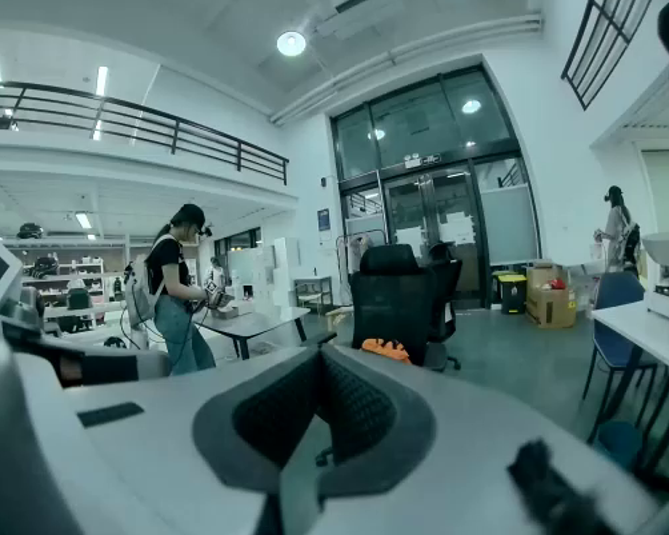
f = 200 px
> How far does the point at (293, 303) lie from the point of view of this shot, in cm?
About 427.3cm.
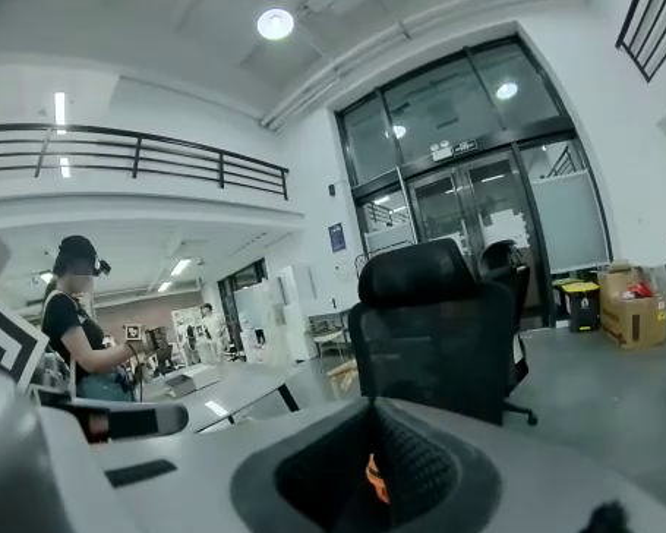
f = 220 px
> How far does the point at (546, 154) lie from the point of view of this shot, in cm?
About 195.0cm.
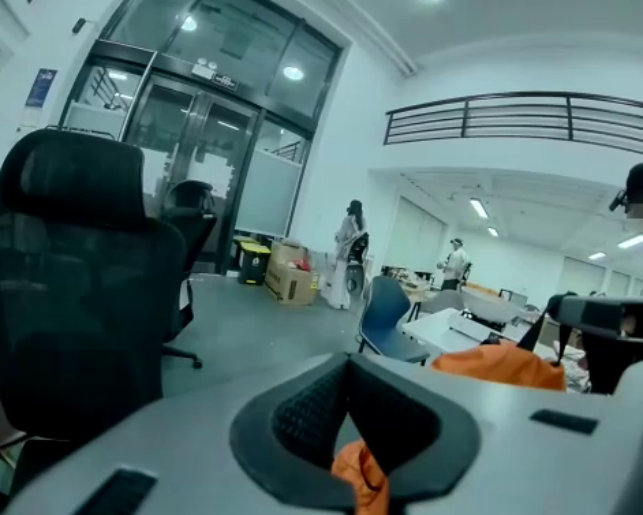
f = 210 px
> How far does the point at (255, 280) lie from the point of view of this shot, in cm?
About 297.5cm.
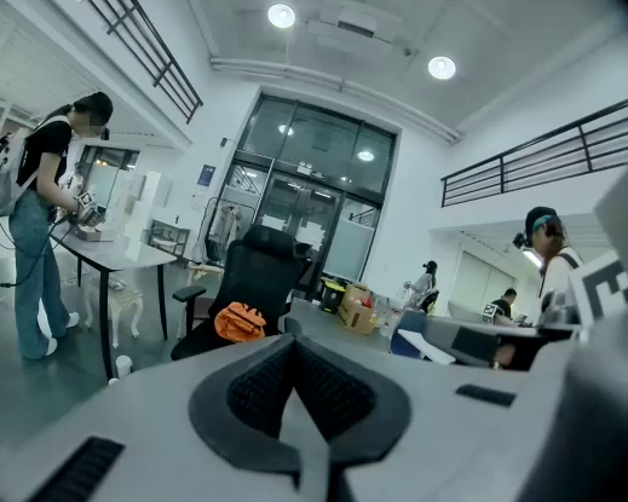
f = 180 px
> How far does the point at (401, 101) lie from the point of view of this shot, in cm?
About 322.8cm.
